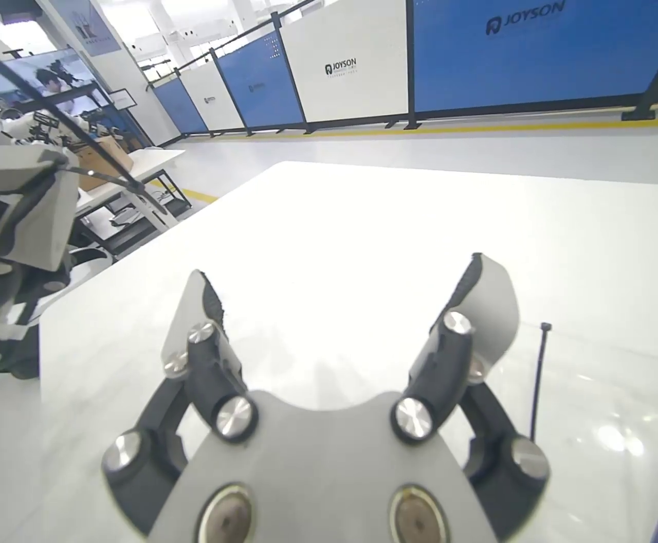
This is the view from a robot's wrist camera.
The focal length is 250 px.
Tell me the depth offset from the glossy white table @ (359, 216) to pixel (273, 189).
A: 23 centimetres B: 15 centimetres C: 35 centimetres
B: 15 centimetres
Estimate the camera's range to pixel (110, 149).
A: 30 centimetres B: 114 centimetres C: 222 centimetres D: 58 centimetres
B: 114 centimetres
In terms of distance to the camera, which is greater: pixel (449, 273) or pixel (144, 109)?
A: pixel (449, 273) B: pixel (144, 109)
B: pixel (144, 109)
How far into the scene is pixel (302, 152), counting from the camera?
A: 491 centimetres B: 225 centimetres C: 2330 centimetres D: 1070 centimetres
B: 225 centimetres
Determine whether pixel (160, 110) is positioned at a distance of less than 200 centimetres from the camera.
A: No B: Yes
A: No
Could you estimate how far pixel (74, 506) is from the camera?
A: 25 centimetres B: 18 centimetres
B: 18 centimetres
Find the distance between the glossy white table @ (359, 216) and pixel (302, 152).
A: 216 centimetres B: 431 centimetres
A: 216 centimetres
